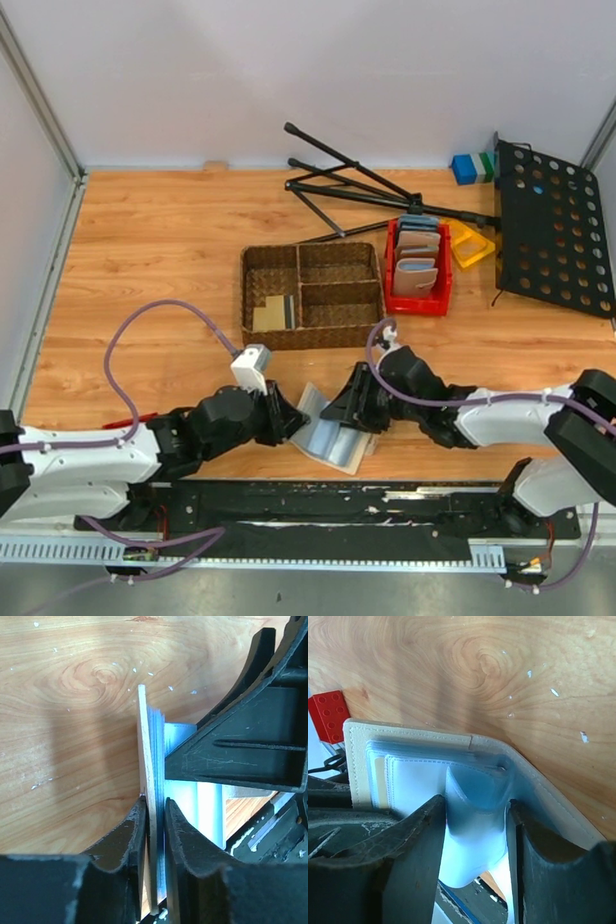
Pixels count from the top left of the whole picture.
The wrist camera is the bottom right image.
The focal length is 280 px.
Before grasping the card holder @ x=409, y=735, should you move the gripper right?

no

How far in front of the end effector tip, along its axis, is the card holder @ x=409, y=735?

~13 millimetres

